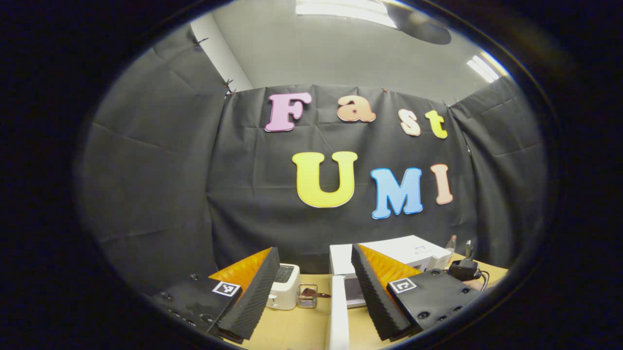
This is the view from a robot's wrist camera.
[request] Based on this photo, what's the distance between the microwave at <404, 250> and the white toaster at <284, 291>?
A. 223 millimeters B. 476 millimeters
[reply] B
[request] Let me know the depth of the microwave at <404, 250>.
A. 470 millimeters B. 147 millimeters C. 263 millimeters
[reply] A
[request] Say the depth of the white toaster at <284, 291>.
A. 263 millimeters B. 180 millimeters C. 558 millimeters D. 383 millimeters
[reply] D
